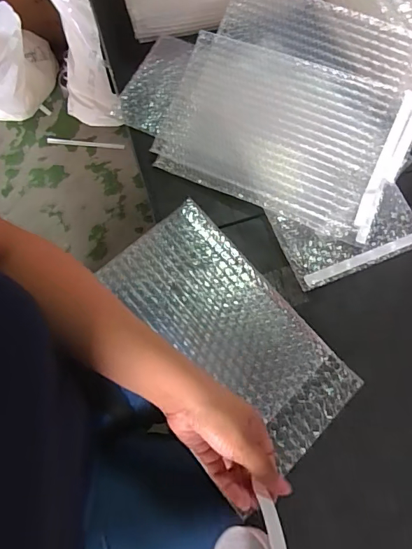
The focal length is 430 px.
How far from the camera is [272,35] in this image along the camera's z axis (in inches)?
21.02

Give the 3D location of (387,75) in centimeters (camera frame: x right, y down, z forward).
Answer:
(23.1, -25.6, 51.0)

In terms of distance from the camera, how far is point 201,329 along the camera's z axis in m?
0.538

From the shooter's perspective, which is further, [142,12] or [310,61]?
[142,12]

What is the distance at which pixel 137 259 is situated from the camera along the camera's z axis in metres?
0.549

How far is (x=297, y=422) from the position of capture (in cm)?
51.7

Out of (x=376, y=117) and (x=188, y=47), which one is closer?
(x=376, y=117)

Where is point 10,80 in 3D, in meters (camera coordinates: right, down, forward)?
(-0.527, -0.530, 1.071)

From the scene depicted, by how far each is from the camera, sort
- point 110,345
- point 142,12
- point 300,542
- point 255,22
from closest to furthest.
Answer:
point 110,345, point 300,542, point 255,22, point 142,12

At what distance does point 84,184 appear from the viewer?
1380 mm

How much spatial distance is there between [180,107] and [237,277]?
0.250 meters

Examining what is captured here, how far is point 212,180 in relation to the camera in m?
0.569

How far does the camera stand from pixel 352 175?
1.772 ft

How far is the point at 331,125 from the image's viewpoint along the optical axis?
0.534 meters

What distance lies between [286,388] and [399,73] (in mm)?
402

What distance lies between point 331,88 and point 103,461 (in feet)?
1.694

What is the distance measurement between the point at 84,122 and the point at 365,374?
1.241 metres

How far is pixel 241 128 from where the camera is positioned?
55.9 cm

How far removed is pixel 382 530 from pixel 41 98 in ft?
4.671

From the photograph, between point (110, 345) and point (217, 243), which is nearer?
point (110, 345)

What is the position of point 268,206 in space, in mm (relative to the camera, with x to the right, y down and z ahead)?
(81, -96, 561)

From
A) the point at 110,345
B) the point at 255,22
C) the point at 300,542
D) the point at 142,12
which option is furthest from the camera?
the point at 142,12

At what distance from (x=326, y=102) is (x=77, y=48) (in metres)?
0.947
